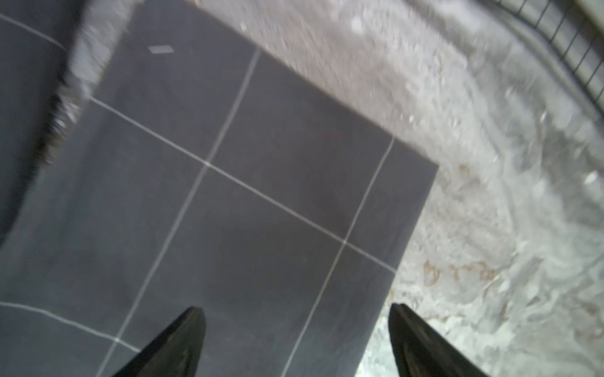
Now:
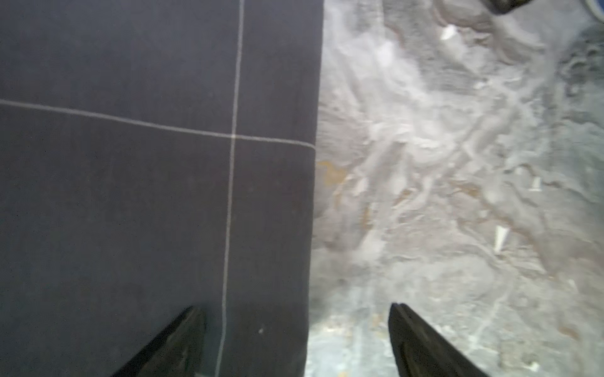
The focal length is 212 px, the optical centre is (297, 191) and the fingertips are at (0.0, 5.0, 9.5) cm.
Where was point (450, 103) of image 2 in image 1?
[582, 235]
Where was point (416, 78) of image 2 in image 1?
[559, 211]
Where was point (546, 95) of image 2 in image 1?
out of view
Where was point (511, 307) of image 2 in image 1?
out of view
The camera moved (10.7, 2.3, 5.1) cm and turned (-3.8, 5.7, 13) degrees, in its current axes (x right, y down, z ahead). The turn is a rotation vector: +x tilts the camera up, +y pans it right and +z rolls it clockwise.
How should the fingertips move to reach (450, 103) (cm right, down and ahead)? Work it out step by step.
Same point in image 1: (582, 235)
Lens distortion: small
Corrected for the turn = (582, 235) rotated by (3.8, -5.7, -13) degrees = (530, 161)
Shift in x = 530 - 450 = 80 px
Pixels from centre = 530 - 297 = 233 px
Depth = (focal length * move right - pixels from centre * move ahead) / shift = (212 * 10.7 - 233 * 5.1) / 80 = (2268.4 - 1188.3) / 80 = 1080.1 / 80 = 13.5 cm
Right of the camera ~ 9.8 cm
Down from the camera ~ -5.2 cm
Offset = (right, down, depth) - fingertips = (9.8, -5.2, 13.5) - (0.0, 5.0, 9.5) = (9.8, -10.2, 4.0) cm
Between the fingers? no
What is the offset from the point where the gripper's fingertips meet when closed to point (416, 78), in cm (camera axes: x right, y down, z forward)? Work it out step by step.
Same point in image 1: (559, 211)
Lens distortion: small
Corrected for the turn = (559, 211) rotated by (3.8, -5.7, -13) degrees = (509, 144)
Shift in x = 509 - 416 = 93 px
Pixels from centre = 509 - 297 = 212 px
Depth = (focal length * move right - pixels from centre * move ahead) / shift = (212 * 10.7 - 212 * 5.1) / 93 = (2268.4 - 1081.2) / 93 = 1187.2 / 93 = 12.8 cm
Right of the camera ~ 7.2 cm
Down from the camera ~ -6.4 cm
Offset = (right, down, depth) - fingertips = (7.2, -6.4, 12.8) - (0.0, 5.0, 9.5) = (7.2, -11.4, 3.3) cm
Between the fingers? no
